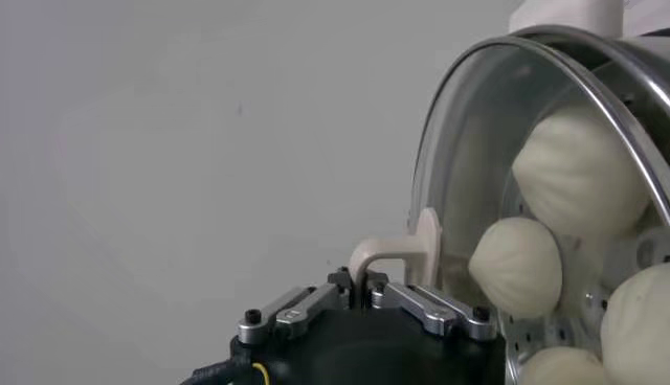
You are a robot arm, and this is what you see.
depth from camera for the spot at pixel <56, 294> Looks like 21.1 in.
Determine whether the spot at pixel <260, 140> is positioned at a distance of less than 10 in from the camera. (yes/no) No.
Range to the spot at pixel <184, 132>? It's 20.1 in away.
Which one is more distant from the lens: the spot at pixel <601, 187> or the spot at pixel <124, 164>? The spot at pixel <124, 164> lies farther out.
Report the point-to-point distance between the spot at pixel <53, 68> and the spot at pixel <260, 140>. Close to 12.7 in.
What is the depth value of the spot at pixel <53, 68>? It's 19.8 in away.
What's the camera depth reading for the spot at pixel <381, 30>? It's roughly 19.4 in from the lens.
